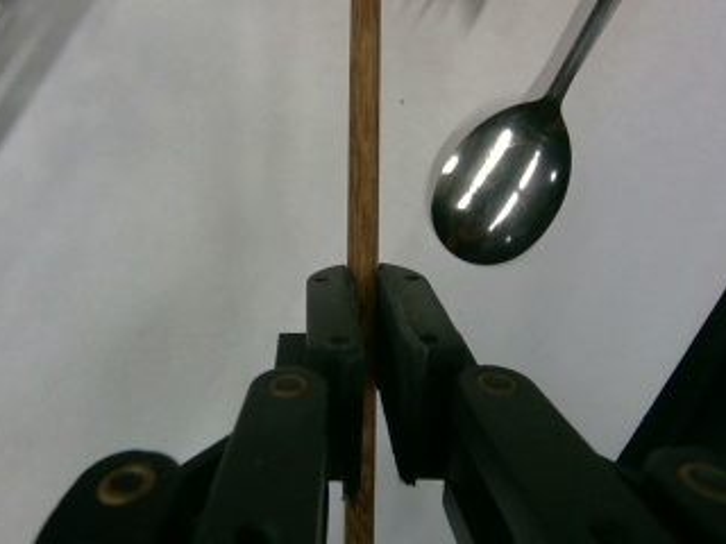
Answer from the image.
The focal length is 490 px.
Estimate the true distance between the steel spoon at (500, 189) and the point at (393, 209). (in centimeters) Leave out the unit.
Answer: 3.4
What is the depth value of the point at (153, 137)? (in centimeters) Leave out the unit.
Answer: 14.6
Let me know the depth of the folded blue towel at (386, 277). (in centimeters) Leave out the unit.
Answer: Can't see any folded blue towel.
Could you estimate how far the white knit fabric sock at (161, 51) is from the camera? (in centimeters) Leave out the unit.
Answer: White knit fabric sock not visible.
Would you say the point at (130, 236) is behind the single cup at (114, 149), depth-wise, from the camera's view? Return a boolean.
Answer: No single cup in view.
